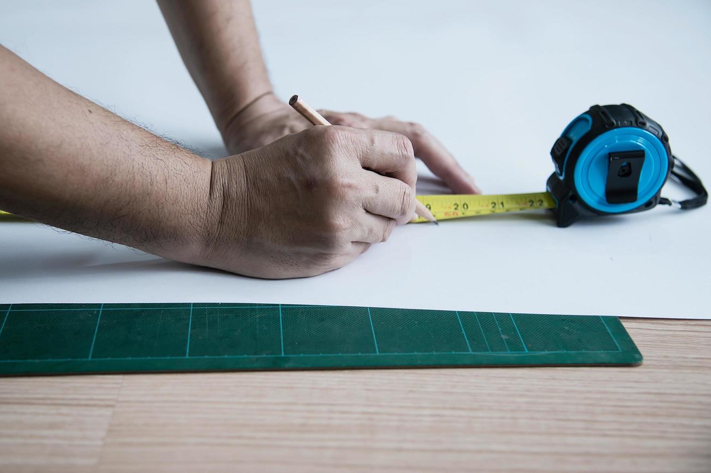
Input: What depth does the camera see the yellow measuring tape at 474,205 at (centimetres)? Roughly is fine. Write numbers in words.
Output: fifty-nine centimetres
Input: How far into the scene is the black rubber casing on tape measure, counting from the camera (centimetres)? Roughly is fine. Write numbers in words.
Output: fifty-four centimetres
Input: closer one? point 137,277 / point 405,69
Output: point 137,277
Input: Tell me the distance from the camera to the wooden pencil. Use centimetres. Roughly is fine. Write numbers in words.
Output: fifty-three centimetres
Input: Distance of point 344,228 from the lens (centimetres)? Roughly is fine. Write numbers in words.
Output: fifty-one centimetres
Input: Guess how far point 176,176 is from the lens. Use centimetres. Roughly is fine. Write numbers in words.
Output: forty-nine centimetres
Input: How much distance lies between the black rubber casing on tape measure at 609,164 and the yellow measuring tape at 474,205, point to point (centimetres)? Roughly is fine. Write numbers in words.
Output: ten centimetres
